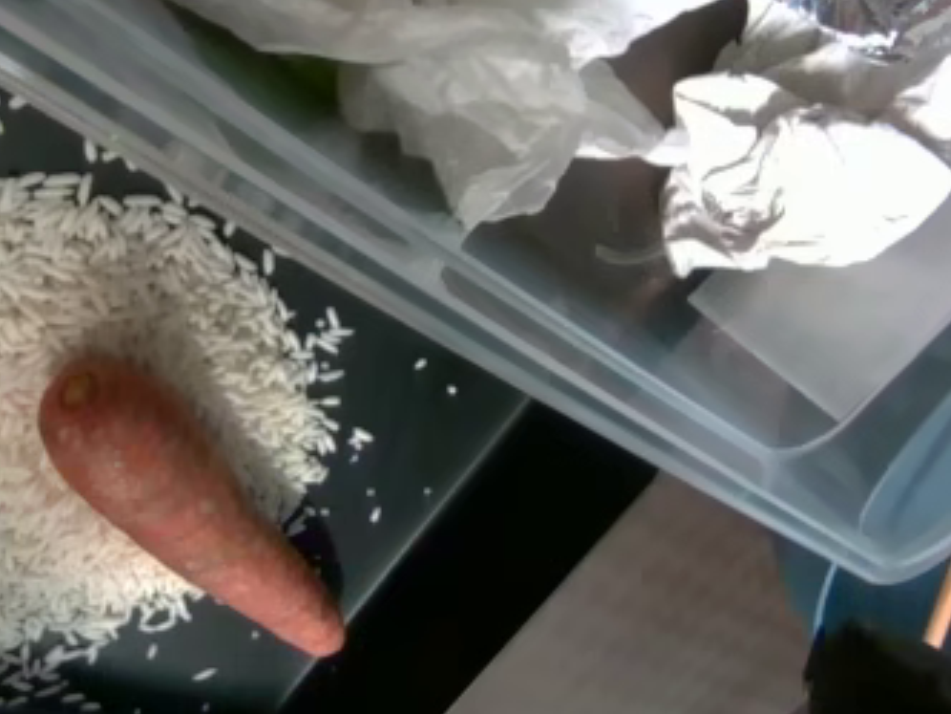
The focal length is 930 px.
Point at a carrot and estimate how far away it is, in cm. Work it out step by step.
Pixel: (133, 457)
Edges: (154, 554), (233, 475)
Apparent span = √((233 - 154)² + (554 - 475)²) = 112 px
Physical span ≈ 2.3 cm
Depth = focal length · physical span / apparent span = 930 · 2.3 / 112 = 19.1 cm
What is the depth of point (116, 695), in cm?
26.3
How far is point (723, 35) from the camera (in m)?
0.20
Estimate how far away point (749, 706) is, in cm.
43.9
